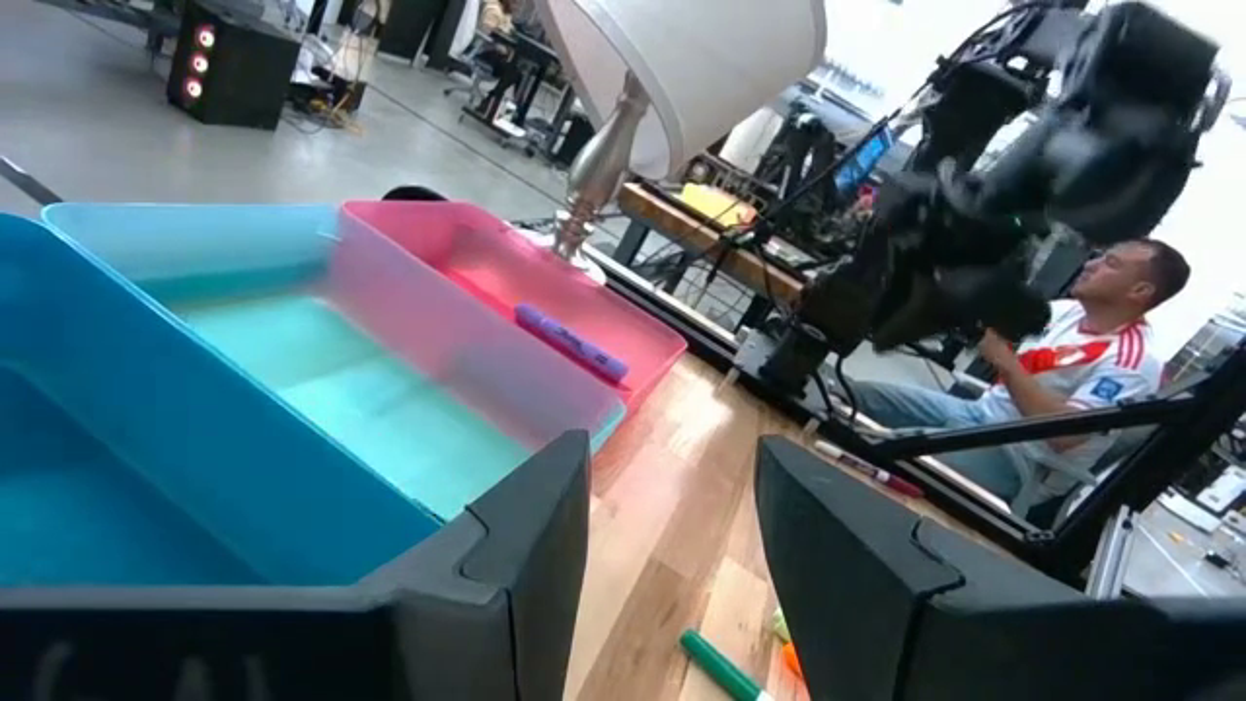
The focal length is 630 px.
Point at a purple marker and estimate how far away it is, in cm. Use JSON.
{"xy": [575, 339], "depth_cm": 57.6}
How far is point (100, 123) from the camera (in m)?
2.463
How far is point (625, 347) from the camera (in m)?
0.584
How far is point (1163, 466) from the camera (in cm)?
64.1
